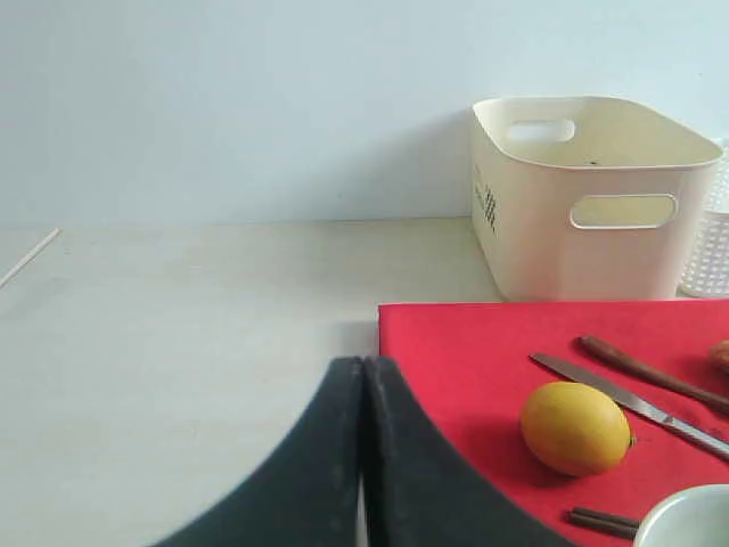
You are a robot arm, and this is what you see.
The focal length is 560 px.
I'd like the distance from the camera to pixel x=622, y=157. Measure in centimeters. I'd say 56.6 cm.
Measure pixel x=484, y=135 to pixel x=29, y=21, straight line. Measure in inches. They're about 18.6 in apart.
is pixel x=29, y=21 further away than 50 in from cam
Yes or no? no
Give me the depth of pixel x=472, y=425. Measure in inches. Somewhere near 13.7 in.
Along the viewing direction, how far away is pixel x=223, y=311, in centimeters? The camera is 51.2 cm from pixel x=223, y=311.
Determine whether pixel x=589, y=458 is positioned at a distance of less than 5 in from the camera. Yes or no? no
